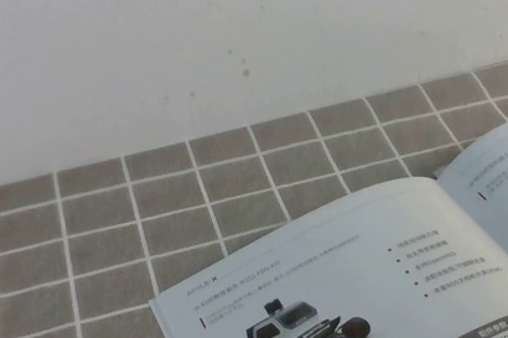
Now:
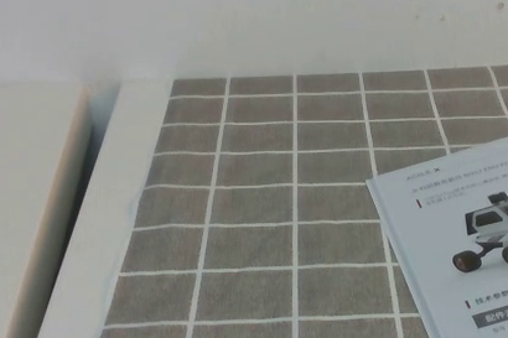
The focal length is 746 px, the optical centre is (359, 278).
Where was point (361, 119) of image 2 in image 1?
[132, 220]
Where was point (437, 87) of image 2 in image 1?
[203, 163]
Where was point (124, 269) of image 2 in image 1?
out of view
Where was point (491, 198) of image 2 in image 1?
[267, 308]
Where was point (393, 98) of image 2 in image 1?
[160, 186]
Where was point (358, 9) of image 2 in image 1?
[104, 101]
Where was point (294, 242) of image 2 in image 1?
out of view
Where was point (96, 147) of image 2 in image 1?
out of view
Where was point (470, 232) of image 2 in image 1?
out of view
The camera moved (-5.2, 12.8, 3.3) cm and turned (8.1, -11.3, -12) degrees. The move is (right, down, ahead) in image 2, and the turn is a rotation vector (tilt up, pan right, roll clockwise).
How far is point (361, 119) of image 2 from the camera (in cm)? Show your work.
Same point in image 1: (132, 220)
Lens distortion: small
With the camera's turn undone = (132, 220) rotated by (-8.1, 11.3, 12) degrees = (291, 296)
Disparity in y = 296 − 119 = 177 px
Pixels from centre = 296 − 278 = 18 px
Depth = (focal length × move down − pixels from centre × move ahead) ÷ disparity = (746 × 12.8 − 18 × 3.3) ÷ 177 = (9548.8 − 59.4) ÷ 177 = 9489.4 ÷ 177 = 53.6 cm
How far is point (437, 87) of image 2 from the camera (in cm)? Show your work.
Same point in image 1: (203, 163)
Lens distortion: small
With the camera's turn undone = (203, 163) rotated by (-8.1, 11.3, 12) degrees = (368, 256)
Disparity in y = 256 − 87 = 169 px
Pixels from centre = 256 − 278 = -22 px
Depth = (focal length × move down − pixels from centre × move ahead) ÷ disparity = (746 × 12.8 − (-22) × 3.3) ÷ 169 = (9548.8 − (-72.6)) ÷ 169 = 9621.4 ÷ 169 = 56.9 cm
